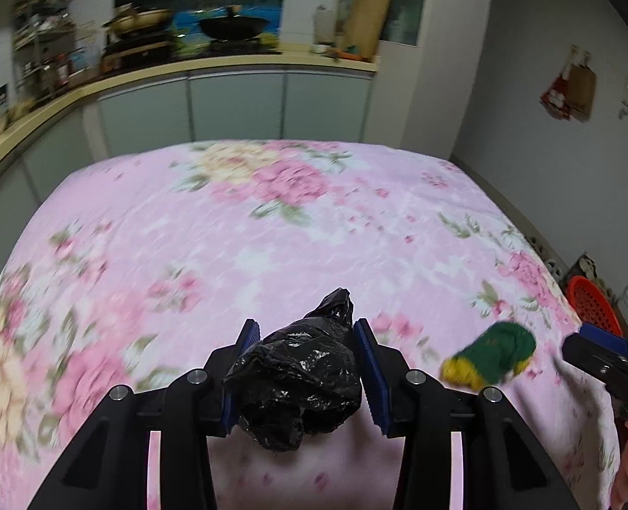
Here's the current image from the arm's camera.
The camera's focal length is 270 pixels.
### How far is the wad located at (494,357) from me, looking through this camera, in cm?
Around 14 cm.

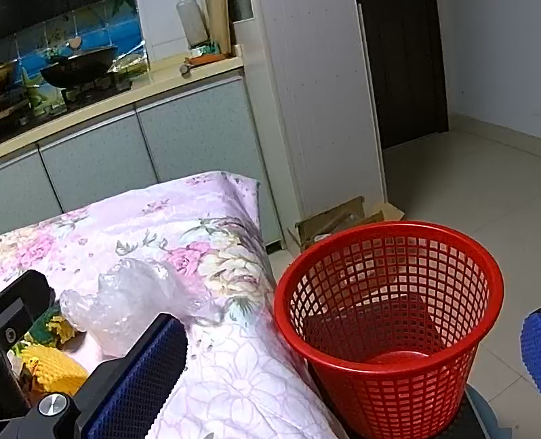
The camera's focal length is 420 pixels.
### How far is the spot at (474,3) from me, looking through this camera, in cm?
Around 186 cm.

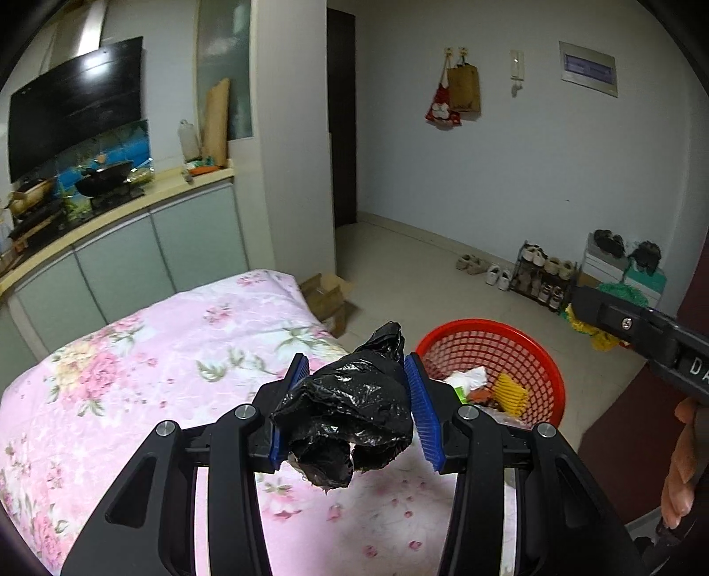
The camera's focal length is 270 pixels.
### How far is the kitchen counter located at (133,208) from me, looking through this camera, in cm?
Around 75 cm.

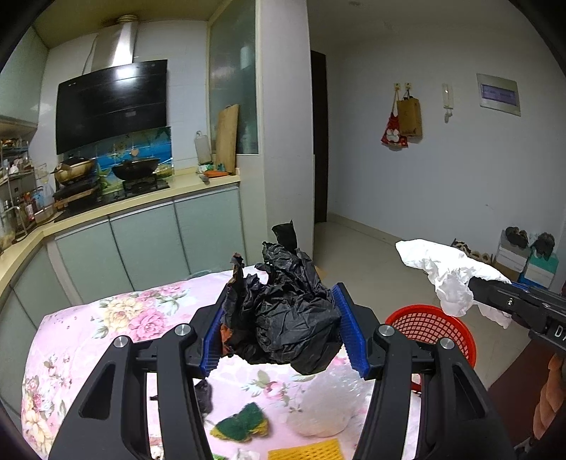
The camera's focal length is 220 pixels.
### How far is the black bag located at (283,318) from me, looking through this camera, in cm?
Around 8 cm.

